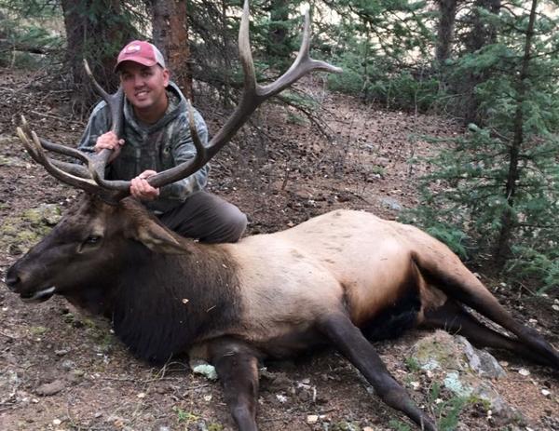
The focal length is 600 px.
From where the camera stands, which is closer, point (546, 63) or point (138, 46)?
point (138, 46)

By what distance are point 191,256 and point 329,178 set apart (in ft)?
13.6

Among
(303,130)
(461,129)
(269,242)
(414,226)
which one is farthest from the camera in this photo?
(461,129)

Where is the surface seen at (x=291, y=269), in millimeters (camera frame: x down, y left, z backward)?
(388, -84, -4324)

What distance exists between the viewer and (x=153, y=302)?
404 centimetres

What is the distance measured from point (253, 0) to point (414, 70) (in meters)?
8.09

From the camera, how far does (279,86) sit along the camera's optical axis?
3865mm

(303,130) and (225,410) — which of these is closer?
(225,410)

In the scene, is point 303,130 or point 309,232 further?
point 303,130

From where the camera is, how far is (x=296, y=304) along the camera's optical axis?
412 centimetres

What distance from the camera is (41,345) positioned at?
4020mm

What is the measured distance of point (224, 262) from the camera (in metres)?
4.30

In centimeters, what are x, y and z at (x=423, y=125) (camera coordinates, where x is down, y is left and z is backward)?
(-187, -297, -1244)

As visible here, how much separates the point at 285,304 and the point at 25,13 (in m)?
5.28

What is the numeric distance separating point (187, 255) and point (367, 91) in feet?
35.1

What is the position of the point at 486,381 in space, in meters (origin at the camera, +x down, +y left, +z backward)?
(1.17, -1.47, -4.26)

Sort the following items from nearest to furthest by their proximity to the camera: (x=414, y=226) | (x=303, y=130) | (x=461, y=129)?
(x=414, y=226) < (x=303, y=130) < (x=461, y=129)

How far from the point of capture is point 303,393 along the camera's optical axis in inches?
154

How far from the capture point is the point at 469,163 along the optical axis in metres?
5.89

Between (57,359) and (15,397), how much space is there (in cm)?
44

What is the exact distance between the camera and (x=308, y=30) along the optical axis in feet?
12.8

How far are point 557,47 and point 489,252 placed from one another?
2.09 meters

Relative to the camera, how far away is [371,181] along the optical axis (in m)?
8.33
